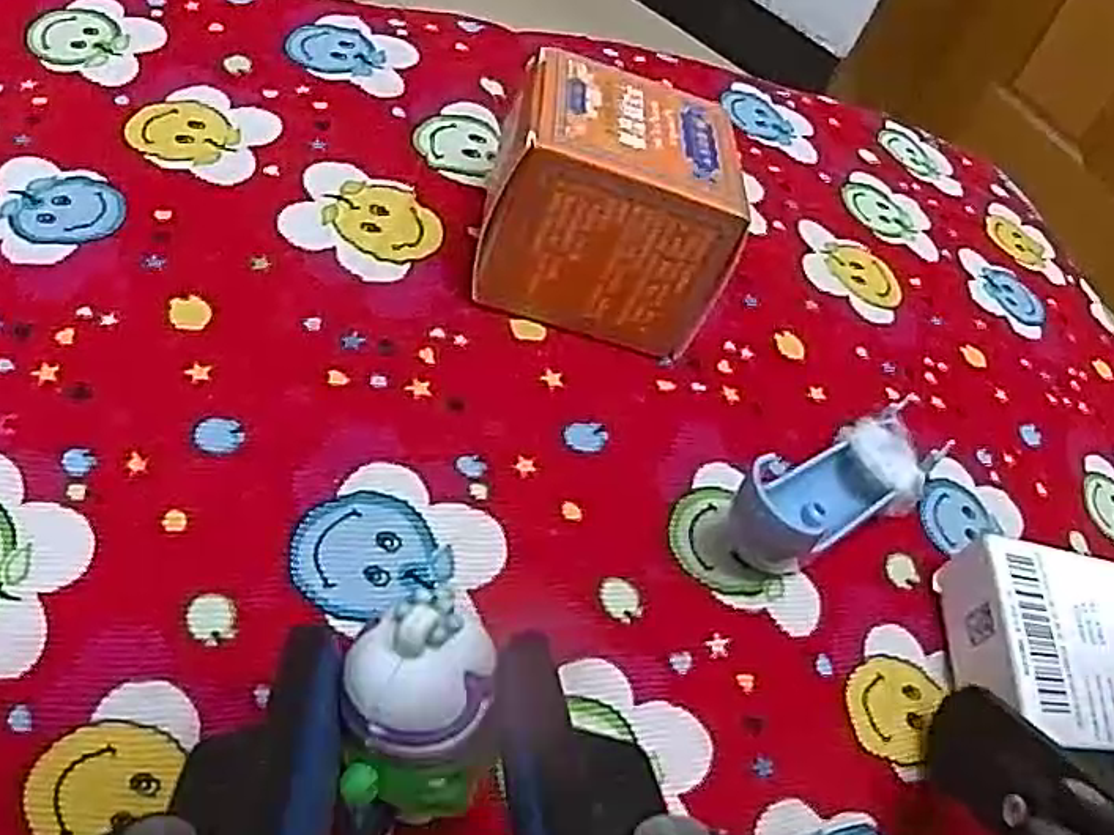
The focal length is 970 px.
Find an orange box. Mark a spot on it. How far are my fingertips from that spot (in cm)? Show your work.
Where the fingertips would meet: at (429, 662), depth ≈ 13.1 cm
Orange box: at (612, 230), depth ≈ 19.0 cm
Ahead = object depth - fingertip depth = 19.0 - 13.1 = 5.9 cm
Right of the fingertips ≈ 3.6 cm
Down from the fingertips ≈ -7.1 cm
Total distance = √(ahead² + right² + down²) = √(5.9² + 3.6² + (-7.1)²) = 9.9 cm
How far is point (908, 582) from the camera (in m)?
0.19
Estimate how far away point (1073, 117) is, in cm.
139.2
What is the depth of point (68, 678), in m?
0.14
